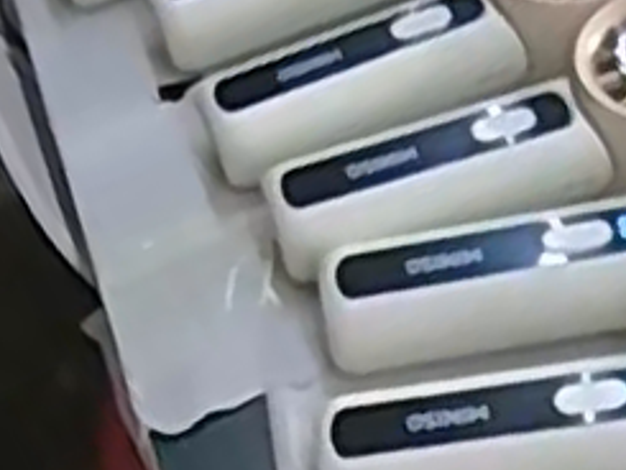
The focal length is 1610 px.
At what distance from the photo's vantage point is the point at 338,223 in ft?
1.59

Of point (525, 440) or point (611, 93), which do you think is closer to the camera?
point (525, 440)

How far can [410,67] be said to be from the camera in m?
0.52

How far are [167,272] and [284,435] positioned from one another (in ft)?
0.28

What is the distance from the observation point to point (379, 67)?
0.52m

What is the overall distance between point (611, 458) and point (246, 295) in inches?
5.34

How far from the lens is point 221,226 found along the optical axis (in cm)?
52.7

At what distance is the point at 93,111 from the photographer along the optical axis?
0.58 metres

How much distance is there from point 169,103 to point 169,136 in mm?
13

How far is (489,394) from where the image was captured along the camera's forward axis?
1.410ft

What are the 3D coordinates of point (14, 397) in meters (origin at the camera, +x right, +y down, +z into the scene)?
(-0.258, 0.141, 1.412)

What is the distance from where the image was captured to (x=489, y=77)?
519 millimetres

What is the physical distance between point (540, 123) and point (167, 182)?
0.13 m

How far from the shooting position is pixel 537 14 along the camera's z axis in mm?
519

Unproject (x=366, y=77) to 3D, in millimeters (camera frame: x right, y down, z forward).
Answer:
(17, -50, 518)

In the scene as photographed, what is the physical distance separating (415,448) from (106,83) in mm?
220

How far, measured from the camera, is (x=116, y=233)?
0.54 m

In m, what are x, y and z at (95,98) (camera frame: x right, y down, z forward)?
(-0.076, -0.048, 0.580)
